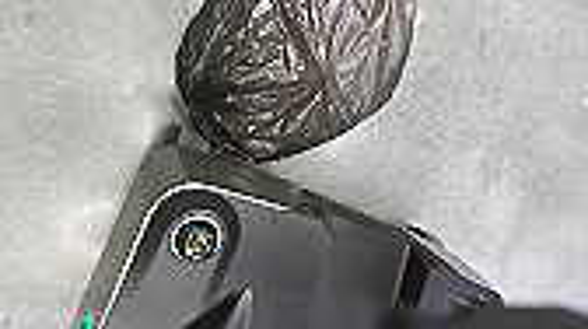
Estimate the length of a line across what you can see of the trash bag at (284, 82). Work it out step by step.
Physical size ≈ 34.3 cm
Endpoints: (176, 82), (397, 82)
Apparent size = 397 - 176 = 221 px
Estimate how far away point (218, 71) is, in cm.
43.0
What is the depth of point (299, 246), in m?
0.402
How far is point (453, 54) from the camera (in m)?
0.781
